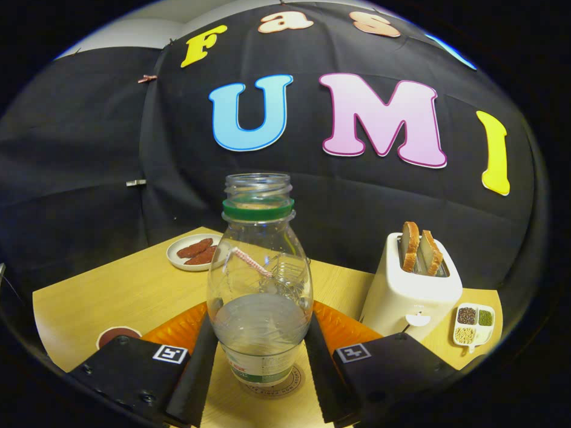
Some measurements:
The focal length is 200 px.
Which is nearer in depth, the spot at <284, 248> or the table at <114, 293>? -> the spot at <284, 248>
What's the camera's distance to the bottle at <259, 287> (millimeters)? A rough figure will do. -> 86 mm
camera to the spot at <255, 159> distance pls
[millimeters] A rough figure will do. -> 595 mm
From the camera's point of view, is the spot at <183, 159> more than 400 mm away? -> yes
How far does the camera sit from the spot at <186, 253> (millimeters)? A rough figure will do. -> 510 mm
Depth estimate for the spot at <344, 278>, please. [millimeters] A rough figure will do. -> 454 mm
